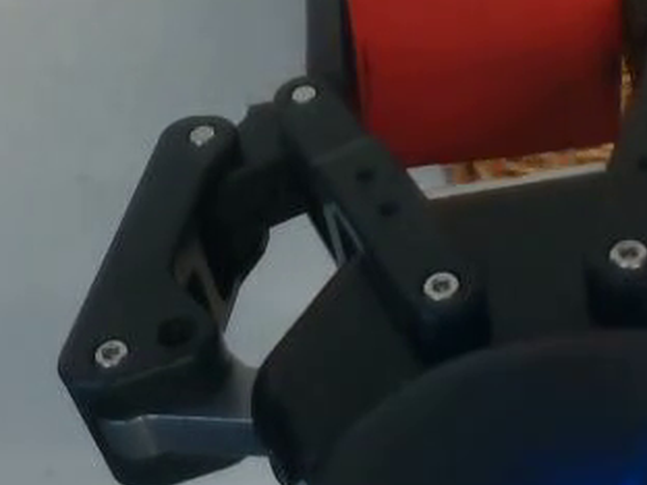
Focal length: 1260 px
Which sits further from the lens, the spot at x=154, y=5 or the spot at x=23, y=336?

The spot at x=23, y=336.

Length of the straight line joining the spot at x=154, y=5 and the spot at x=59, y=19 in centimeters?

3.2 centimeters.

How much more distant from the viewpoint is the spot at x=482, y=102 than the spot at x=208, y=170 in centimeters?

3.2 centimeters.

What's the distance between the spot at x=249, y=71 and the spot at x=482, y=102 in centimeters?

22.9 centimeters.

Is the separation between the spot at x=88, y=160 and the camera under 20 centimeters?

No.

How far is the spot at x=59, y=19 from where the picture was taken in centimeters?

41.1 centimeters.

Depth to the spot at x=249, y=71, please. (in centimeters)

42.7 centimeters.

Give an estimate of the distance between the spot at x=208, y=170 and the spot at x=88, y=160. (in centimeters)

28.3 centimeters.

